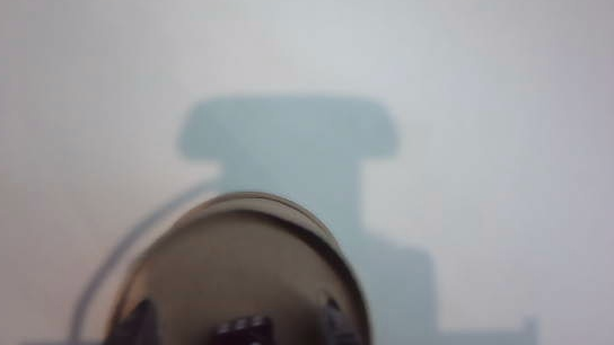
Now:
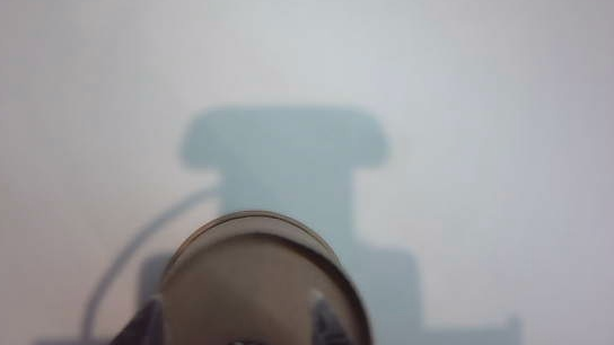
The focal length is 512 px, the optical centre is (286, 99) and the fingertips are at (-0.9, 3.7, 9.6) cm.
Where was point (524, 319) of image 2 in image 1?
[539, 321]
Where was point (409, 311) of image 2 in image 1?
[420, 311]
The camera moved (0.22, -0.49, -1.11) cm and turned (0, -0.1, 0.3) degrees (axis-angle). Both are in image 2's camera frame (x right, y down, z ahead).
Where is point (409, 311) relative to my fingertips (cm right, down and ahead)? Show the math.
Same point in image 1: (420, 311)
Lens distortion: small
With the camera's turn undone = (420, 311) rotated by (0, 0.1, -0.3) degrees = (422, 310)
Parallax in x = 422 - 409 = 13 px
Pixels from centre = 422 - 286 = 136 px
Depth = (focal length · move right - pixels from centre · move ahead) / parallax = (512 · 0.22 - 136 · (-1.11)) / 13 = (112.64 - (-150.96)) / 13 = 263.6 / 13 = 20.3 cm
Right of the camera = (x - centre x) · depth / focal length = (409 - 286) · 20.3 / 512 = 4.9 cm
Down from the camera = (y - centre y) · depth / focal length = (311 - 99) · 20.3 / 512 = 8.4 cm
From the fingertips = (right, down, depth) - fingertips = (4.9, 8.4, 20.3) - (-0.9, 3.7, 9.6) = (5.8, 4.7, 10.7) cm
Is that point where the fingertips would close? no
